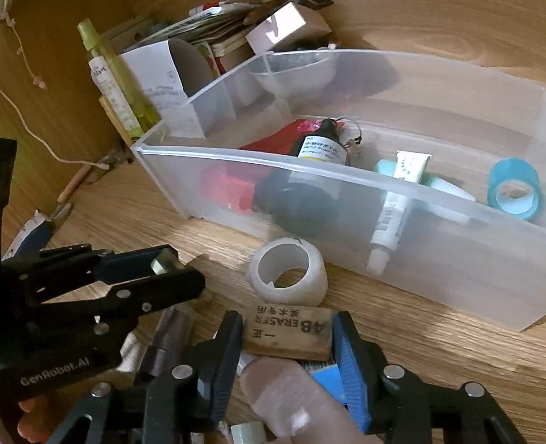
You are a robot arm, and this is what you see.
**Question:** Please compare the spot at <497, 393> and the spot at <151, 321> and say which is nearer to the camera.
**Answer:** spot at <497, 393>

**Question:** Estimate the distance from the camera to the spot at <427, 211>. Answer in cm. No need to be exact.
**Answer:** 8

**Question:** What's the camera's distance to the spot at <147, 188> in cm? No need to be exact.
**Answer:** 28

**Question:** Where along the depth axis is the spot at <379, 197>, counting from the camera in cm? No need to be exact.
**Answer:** 9

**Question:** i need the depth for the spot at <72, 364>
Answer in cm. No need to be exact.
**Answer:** 7

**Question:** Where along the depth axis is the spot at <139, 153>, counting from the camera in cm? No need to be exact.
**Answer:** 17

